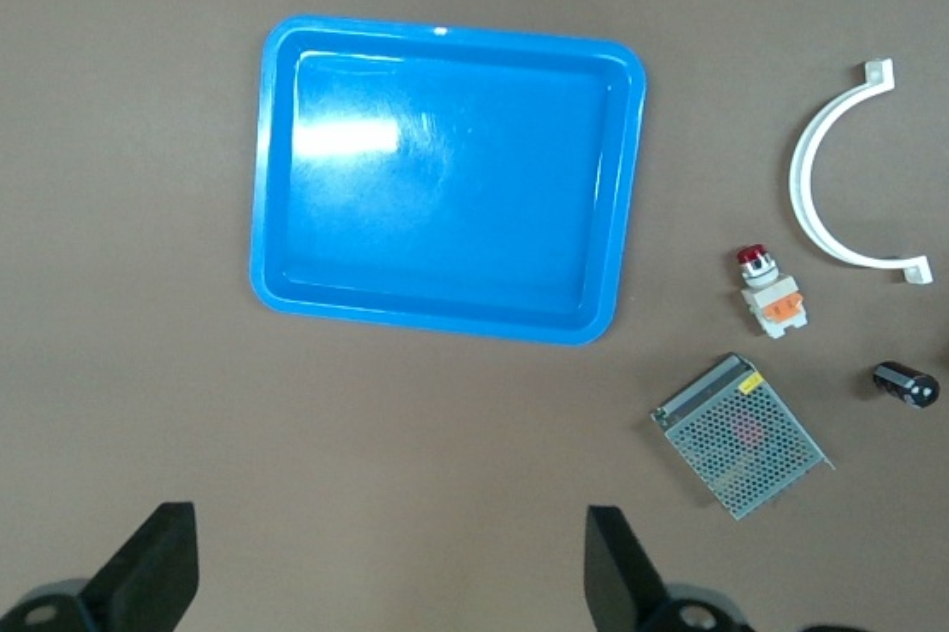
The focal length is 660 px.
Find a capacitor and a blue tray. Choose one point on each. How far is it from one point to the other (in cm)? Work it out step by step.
Capacitor: at (907, 383), depth ≈ 56.6 cm
Blue tray: at (448, 169), depth ≈ 60.7 cm
Gap in the image plane ≈ 44.0 cm
Depth gap = 60.7 − 56.6 = 4.1 cm
Distance = √(gap in the image plane² + depth gap²) = √(44.0² + 4.1²) = 44.2 cm
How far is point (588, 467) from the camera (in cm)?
64.3
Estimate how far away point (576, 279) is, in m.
0.614
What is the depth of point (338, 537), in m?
0.672
